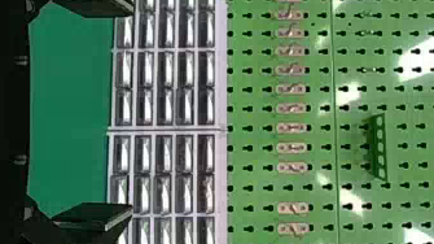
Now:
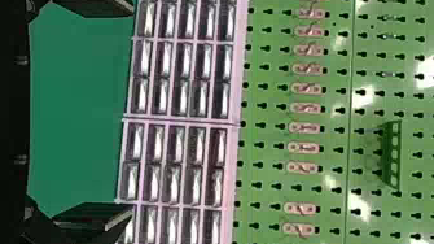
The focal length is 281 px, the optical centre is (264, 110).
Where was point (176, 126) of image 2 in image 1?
[163, 136]
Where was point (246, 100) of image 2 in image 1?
[232, 105]
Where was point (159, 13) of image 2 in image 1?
[138, 24]
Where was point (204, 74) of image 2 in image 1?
[187, 82]
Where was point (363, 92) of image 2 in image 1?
[346, 89]
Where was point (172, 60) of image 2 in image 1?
[155, 70]
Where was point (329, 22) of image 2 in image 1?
[308, 22]
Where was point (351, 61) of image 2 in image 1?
[332, 59]
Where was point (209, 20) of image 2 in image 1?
[188, 27]
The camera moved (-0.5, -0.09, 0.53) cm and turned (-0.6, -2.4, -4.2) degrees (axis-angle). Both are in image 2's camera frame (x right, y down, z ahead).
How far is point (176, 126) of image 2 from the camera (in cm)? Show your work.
Match in image 1: (163, 136)
Lens distortion: small
Without the rotation = (163, 136) rotated by (0.6, 2.4, 4.2) degrees = (175, 126)
Shift in x = 175 - 176 = -1 px, too small to triangulate
Estimated depth ≈ 56.0 cm
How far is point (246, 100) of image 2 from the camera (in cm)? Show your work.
Match in image 1: (232, 105)
Lens distortion: small
Without the rotation = (232, 105) rotated by (0.6, 2.4, 4.2) degrees = (244, 100)
Shift in x = 244 - 246 = -2 px, too small to triangulate
Estimated depth ≈ 71.1 cm
